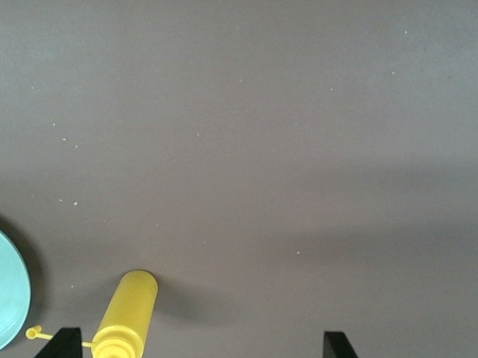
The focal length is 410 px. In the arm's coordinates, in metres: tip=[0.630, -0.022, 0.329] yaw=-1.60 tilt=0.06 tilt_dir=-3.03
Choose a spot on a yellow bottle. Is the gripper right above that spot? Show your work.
Yellow bottle: at (119, 341)
Where the gripper would land: (219, 192)
Gap right in the image ≈ -0.089 m
Gap up in the image ≈ -0.109 m
Image right, in the arm's axes = (cos(yaw), sin(yaw)) = (cos(-1.60), sin(-1.60)) = (-0.029, -1.000)
Image up, in the arm's axes = (-sin(yaw), cos(yaw)) = (1.000, -0.029)
Move = gap right × image right + gap up × image up = -0.089 × (-0.029, -1.000) + (-0.109) × (1.000, -0.029) = (-0.106, 0.092) m
New position = tip + move = (0.630, -0.022) + (-0.106, 0.092) = (0.524, 0.070) m
Length of the move = √((-0.106)² + 0.092²) = 0.140 m
Lined up (within 0.02 m)? 0.140 ≥ 0.02, so no
